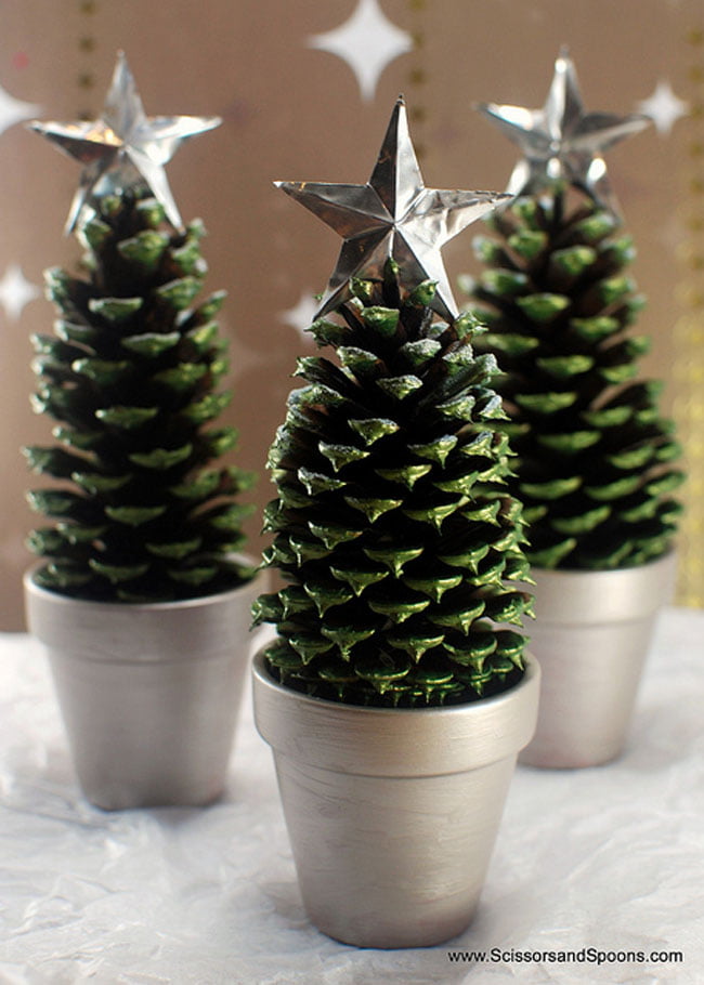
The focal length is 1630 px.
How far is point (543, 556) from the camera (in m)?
0.508
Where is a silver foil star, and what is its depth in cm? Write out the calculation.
Position in the image: (392, 220)
Edges: (279, 187), (509, 196)
Apparent size = √((509 − 279)² + (196 − 187)²) = 230 px
Real size ≈ 5.9 cm
Distance = focal length × real size / apparent size = 1630 × 5.9 / 230 = 41.8 cm
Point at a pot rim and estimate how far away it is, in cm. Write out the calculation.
Position in the image: (395, 727)
Edges: (257, 725), (534, 730)
Apparent size = √((534 − 257)² + (730 − 725)²) = 277 px
Real size ≈ 6.9 cm
Distance = focal length × real size / apparent size = 1630 × 6.9 / 277 = 40.6 cm
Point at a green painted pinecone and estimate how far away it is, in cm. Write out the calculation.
Position in the image: (395, 513)
Edges: (389, 266), (395, 705)
Apparent size = √((395 − 389)² + (705 − 266)²) = 439 px
Real size ≈ 11.0 cm
Distance = focal length × real size / apparent size = 1630 × 11.0 / 439 = 40.8 cm
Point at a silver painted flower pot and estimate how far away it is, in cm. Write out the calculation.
Position in the image: (392, 806)
Edges: (377, 945), (403, 709)
Apparent size = √((403 − 377)² + (945 − 709)²) = 237 px
Real size ≈ 6.0 cm
Distance = focal length × real size / apparent size = 1630 × 6.0 / 237 = 41.3 cm
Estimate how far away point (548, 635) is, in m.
0.513
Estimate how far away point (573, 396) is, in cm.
50.7
